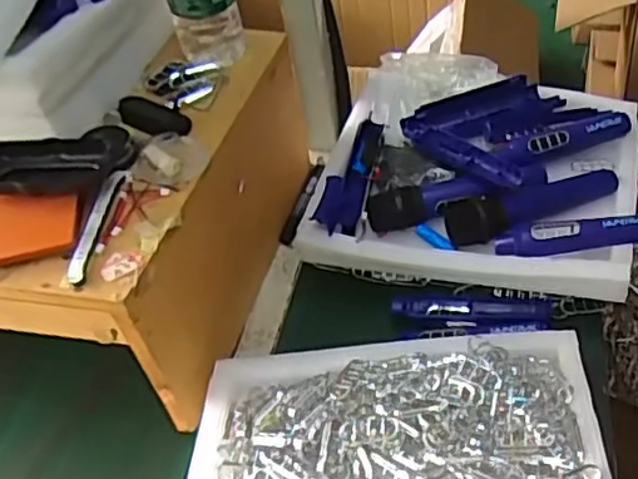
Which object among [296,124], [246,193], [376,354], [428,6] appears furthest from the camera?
[428,6]

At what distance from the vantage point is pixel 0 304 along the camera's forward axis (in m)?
0.64

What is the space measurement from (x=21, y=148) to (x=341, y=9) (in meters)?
1.02

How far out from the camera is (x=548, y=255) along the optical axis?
0.70 m

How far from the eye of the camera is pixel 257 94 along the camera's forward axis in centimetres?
78.5

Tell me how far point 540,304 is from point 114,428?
0.43 m

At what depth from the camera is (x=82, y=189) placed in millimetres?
659

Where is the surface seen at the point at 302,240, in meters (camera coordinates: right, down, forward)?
(-0.012, -0.001, 0.779)

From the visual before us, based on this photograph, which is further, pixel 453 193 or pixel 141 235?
pixel 453 193

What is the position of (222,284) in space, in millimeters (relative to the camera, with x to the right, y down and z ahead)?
(-88, 41, 746)

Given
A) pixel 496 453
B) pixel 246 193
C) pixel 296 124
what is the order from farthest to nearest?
pixel 296 124 > pixel 246 193 > pixel 496 453

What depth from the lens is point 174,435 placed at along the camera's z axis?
2.420ft

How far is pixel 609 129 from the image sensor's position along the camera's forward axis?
0.78m

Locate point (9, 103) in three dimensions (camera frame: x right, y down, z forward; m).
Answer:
(-0.243, -0.114, 0.650)

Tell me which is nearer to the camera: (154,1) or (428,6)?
(154,1)

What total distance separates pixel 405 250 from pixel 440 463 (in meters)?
0.21

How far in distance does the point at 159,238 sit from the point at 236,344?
199mm

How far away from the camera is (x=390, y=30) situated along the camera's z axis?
1.57 m

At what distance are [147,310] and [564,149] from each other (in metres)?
0.47

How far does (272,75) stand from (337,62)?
6.46 inches

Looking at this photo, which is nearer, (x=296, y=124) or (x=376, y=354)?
(x=376, y=354)

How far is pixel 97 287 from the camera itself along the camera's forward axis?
60.5cm

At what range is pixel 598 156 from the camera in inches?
30.74
